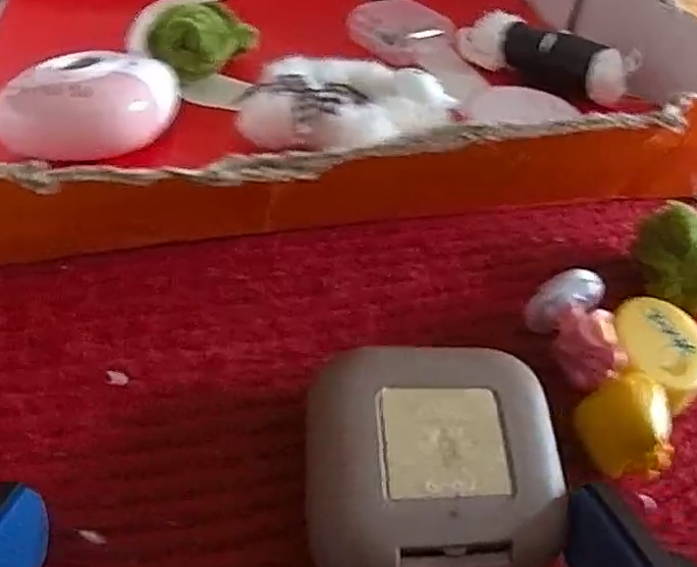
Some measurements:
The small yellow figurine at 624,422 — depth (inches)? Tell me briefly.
Close to 4.8 in.
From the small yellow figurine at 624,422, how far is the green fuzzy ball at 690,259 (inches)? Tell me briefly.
Straight line: 2.3 in.
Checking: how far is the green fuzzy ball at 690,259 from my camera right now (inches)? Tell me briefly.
6.0 in or so.
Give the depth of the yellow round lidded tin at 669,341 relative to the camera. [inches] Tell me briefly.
Maybe 5.6 in.
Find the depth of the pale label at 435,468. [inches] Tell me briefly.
Estimated at 4.2 in.
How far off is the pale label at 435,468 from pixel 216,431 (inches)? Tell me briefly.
Around 1.8 in.
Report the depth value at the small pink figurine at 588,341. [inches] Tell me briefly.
Somewhere near 5.3 in.
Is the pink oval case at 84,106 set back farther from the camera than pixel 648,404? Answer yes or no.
Yes
